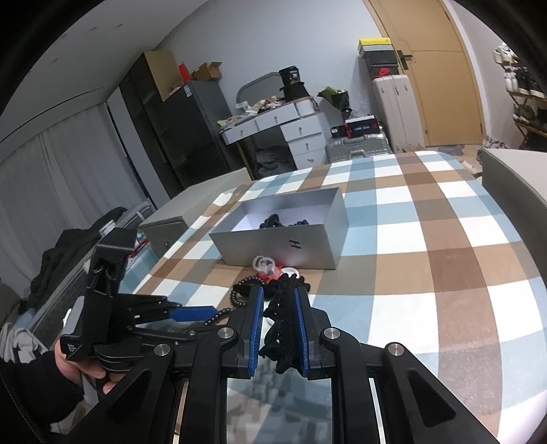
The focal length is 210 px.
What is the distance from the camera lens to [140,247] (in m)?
0.963

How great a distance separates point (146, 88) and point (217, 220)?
2673 millimetres

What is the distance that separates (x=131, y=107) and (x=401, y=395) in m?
3.423

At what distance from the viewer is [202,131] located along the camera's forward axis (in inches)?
74.24

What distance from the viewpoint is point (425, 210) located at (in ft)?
0.861

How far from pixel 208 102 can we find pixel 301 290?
2.367 metres

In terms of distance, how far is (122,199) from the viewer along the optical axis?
2662 millimetres

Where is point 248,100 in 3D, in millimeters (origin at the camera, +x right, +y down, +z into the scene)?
(-344, -1491, 1929)

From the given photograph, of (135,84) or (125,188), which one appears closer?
(135,84)

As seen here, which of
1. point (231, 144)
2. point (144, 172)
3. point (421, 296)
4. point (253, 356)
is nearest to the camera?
point (253, 356)

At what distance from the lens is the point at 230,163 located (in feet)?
6.852

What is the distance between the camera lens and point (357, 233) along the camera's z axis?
0.286m

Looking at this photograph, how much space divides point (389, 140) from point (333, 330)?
1759 mm

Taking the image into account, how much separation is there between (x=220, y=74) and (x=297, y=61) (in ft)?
3.061

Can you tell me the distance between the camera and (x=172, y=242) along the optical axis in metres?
0.695

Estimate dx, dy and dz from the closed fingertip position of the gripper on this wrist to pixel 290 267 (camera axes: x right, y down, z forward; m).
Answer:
(0.013, 0.003, 0.145)

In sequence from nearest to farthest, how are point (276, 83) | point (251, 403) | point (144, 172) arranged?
point (251, 403)
point (276, 83)
point (144, 172)

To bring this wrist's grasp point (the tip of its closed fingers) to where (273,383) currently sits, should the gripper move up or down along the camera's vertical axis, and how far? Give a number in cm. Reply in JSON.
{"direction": "down", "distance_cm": 9.1}

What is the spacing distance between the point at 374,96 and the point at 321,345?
2217 millimetres

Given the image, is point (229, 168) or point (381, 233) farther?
point (229, 168)

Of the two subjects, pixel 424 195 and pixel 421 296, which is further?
pixel 424 195

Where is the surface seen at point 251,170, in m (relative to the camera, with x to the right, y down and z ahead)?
(-0.298, -0.713, 2.172)

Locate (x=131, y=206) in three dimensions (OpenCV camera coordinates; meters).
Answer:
(-2.427, -0.513, 2.802)

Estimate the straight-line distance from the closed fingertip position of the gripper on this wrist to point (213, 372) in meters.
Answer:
0.077

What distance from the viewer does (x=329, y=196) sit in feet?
0.962

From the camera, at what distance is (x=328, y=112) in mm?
1764

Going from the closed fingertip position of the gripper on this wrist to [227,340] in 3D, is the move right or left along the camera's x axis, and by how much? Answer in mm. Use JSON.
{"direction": "left", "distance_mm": 21}
